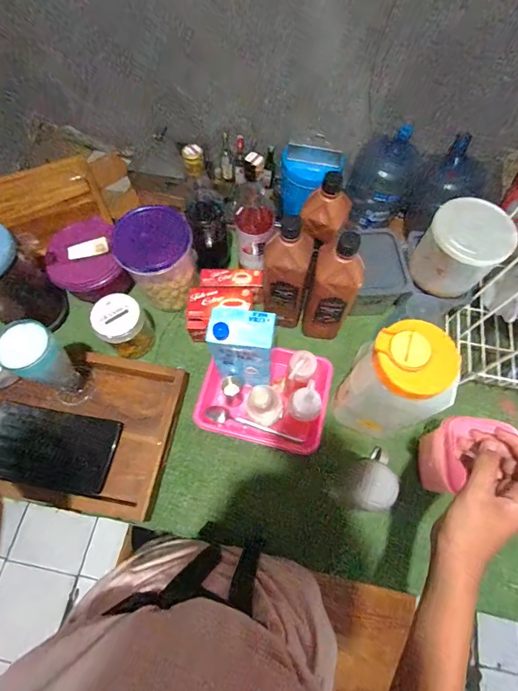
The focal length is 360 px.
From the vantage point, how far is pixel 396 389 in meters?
0.43

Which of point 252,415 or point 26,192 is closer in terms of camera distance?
point 252,415

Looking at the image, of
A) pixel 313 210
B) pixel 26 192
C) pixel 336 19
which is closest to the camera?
pixel 313 210

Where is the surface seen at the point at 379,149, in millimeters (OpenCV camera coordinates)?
(506, -827, 1530)

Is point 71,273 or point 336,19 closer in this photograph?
point 71,273

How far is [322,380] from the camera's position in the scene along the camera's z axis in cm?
66.1

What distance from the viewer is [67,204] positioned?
0.90 metres

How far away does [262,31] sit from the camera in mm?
1392

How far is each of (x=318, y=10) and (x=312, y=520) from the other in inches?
65.12

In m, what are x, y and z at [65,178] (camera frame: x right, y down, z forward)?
(-0.488, -0.421, 0.914)

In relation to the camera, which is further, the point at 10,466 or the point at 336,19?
the point at 336,19

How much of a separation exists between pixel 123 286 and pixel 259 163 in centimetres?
35.9

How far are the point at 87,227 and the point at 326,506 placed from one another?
26.50 inches

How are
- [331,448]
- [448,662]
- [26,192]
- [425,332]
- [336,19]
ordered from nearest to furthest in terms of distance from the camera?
1. [448,662]
2. [425,332]
3. [331,448]
4. [26,192]
5. [336,19]

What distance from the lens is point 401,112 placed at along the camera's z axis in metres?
1.42

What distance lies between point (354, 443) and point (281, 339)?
23.8cm

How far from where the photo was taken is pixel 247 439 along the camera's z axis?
25.27 inches

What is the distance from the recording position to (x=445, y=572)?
337 millimetres

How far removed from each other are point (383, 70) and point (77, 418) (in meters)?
1.56

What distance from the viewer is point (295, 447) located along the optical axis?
24.84 inches

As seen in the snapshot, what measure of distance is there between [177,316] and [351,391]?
0.39 metres

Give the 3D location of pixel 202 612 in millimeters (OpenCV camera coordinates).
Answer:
(-51, 239, 325)

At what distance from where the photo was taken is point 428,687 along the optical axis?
0.31m
